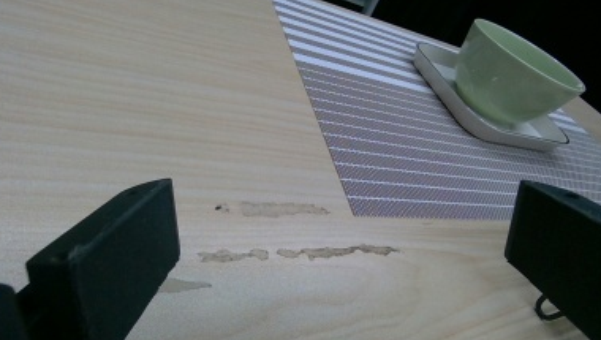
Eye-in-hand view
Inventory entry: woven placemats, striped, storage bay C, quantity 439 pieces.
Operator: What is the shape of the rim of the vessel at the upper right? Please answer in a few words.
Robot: Round
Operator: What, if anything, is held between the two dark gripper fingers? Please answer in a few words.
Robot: Nothing
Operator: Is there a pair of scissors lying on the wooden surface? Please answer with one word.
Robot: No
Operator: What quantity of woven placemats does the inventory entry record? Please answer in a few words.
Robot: 439 pieces
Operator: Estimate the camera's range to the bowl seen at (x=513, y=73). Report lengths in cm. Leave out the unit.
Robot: 29.0
